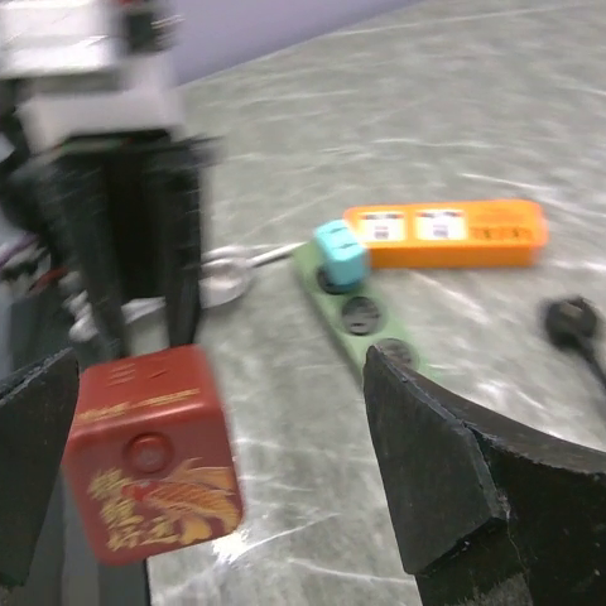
Query: If y counts upward from the bottom of the image, does min(y of the orange power strip, y of the red plug) equal the y of the orange power strip?
Result: No
Query: Suppose both were swapped for identical balls at the same spots. Which ball would appear larger, the orange power strip or the red plug?
Result: The red plug
Query: Does the orange power strip fall short of being as close to the camera as the red plug?
Result: Yes
Query: Which direction word would mislead someone about where the red plug is relative to the orange power strip, left or right?
Result: Right
Query: Should the gripper head right in the camera's view if it wants to get sideways closer to the orange power strip?
Result: Yes
Query: Would the test x > width / 2 evaluate to true for the red plug?
Result: No
